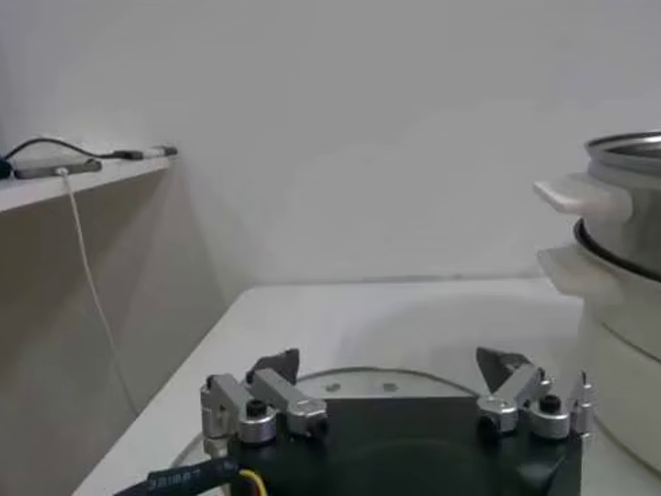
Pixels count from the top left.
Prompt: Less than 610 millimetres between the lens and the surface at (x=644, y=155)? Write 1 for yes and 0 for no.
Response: 1

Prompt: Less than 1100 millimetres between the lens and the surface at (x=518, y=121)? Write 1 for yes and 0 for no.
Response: 1

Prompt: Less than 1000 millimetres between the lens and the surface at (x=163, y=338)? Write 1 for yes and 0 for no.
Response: 1

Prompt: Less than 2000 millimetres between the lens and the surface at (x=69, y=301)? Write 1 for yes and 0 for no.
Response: 1

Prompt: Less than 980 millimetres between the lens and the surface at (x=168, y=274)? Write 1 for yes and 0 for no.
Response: 1

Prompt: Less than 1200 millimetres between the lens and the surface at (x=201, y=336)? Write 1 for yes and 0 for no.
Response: 1

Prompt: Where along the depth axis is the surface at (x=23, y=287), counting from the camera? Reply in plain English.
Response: Maybe 794 millimetres.

